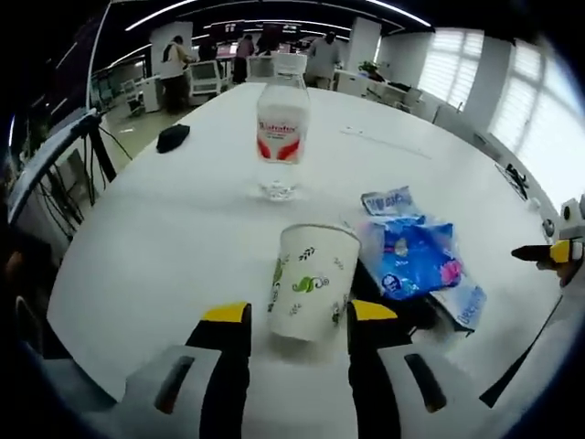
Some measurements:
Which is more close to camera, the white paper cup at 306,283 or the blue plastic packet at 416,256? the white paper cup
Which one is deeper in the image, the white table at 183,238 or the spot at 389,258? the white table at 183,238
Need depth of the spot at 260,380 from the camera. 4.6 inches
